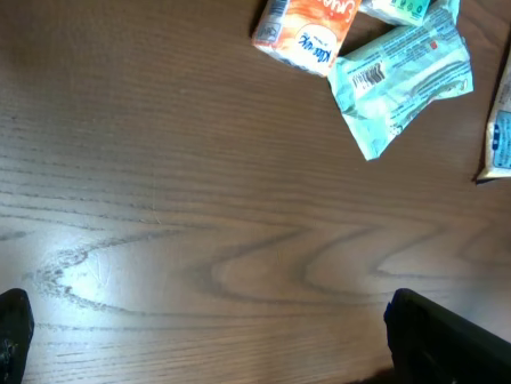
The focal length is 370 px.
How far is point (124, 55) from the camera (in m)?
0.22
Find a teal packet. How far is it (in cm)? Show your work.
Pixel: (406, 70)
Endpoints: (343, 116), (466, 45)
Apparent size = √((466 - 343)² + (116 - 45)²) = 142 px
Actual size ≈ 10.4 cm
Depth = focal length · actual size / apparent size = 370 · 10.4 / 142 = 27.1 cm
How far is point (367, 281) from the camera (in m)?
0.38
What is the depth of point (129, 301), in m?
0.28
